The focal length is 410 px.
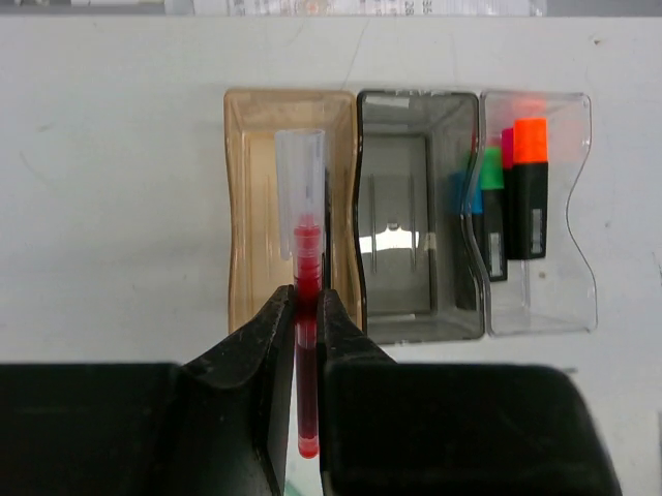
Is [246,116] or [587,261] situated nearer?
[246,116]

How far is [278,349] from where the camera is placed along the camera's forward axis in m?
0.09

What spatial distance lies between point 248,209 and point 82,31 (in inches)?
6.98

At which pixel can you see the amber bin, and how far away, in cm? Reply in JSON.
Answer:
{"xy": [248, 207], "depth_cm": 30.4}

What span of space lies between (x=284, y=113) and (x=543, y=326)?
0.27 meters

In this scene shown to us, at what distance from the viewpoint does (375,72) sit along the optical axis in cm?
32.0

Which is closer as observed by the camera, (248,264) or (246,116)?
(246,116)

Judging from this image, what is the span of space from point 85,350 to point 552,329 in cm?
36.5

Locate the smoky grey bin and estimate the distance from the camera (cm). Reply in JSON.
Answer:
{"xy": [419, 310], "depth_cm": 32.1}

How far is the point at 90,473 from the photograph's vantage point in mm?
29

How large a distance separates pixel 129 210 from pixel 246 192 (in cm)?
8.6

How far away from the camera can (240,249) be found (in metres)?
0.28

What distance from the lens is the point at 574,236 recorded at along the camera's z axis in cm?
33.9

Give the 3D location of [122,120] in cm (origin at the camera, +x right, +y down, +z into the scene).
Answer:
(-14.7, -9.7, 29.6)

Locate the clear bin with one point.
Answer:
(569, 288)

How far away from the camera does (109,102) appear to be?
29.5cm

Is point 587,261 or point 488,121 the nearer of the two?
point 488,121

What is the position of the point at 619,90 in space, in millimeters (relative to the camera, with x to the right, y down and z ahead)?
(255, -140, 346)

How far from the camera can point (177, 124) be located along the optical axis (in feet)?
0.99

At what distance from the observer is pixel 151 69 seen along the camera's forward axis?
11.77 inches

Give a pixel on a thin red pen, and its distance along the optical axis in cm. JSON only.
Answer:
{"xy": [306, 258], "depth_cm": 13.8}
